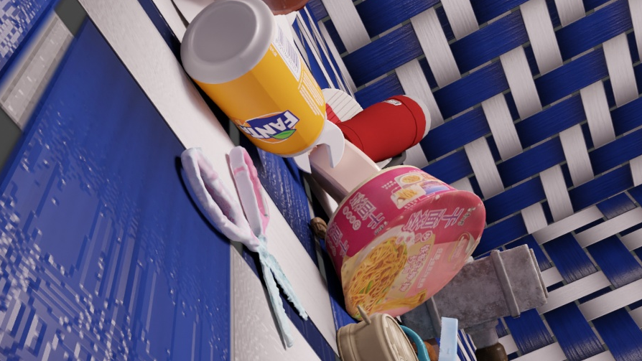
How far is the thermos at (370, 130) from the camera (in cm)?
98.6
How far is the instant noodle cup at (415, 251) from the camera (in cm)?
69.8
